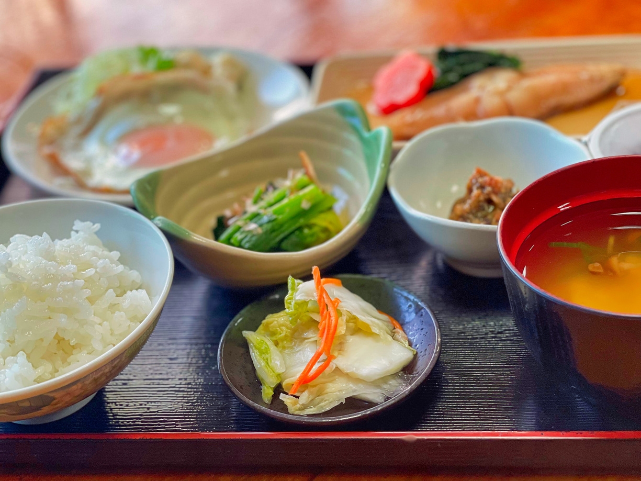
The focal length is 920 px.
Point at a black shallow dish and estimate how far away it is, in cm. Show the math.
Location: (352, 407)
Endpoints: (220, 370), (437, 328)
Apparent size = sqrt((437 - 220)^2 + (370 - 328)^2) = 221 px
Real size ≈ 9.1 cm
Distance from the camera = focal length * real size / apparent size = 920 * 9.1 / 221 = 37.9 cm
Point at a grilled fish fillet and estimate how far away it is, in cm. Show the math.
Location: (506, 96)
Endpoints: (373, 121), (623, 73)
Apparent size = sqrt((623 - 373)^2 + (121 - 73)^2) = 255 px
Real size ≈ 14.0 cm
Distance from the camera = focal length * real size / apparent size = 920 * 14.0 / 255 = 50.5 cm
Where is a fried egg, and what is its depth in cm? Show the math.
Location: (149, 124)
Endpoints: (45, 157), (251, 90)
Apparent size = sqrt((251 - 45)^2 + (157 - 90)^2) = 217 px
Real size ≈ 13.2 cm
Distance from the camera = focal length * real size / apparent size = 920 * 13.2 / 217 = 56.0 cm
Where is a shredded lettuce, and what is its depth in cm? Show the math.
Location: (108, 71)
Endpoints: (54, 104), (162, 51)
Apparent size = sqrt((162 - 54)^2 + (104 - 51)^2) = 120 px
Real size ≈ 7.6 cm
Distance from the camera = focal length * real size / apparent size = 920 * 7.6 / 120 = 58.3 cm
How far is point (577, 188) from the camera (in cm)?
37.6
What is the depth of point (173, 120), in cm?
57.1
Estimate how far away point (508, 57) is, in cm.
54.7
